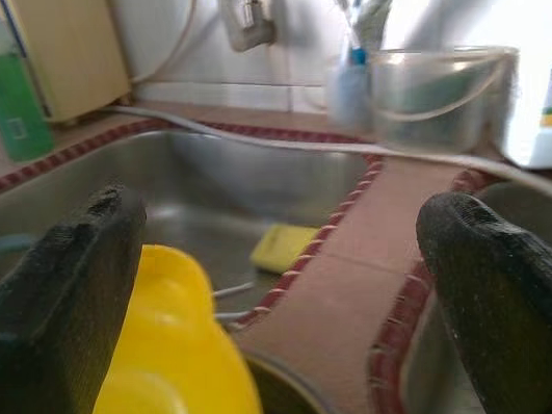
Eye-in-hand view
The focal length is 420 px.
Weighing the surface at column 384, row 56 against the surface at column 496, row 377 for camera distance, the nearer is the surface at column 496, row 377.
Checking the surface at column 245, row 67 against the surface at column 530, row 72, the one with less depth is the surface at column 530, row 72.
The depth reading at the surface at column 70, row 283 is 2.4 inches.
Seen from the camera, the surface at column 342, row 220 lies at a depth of 12.9 inches.
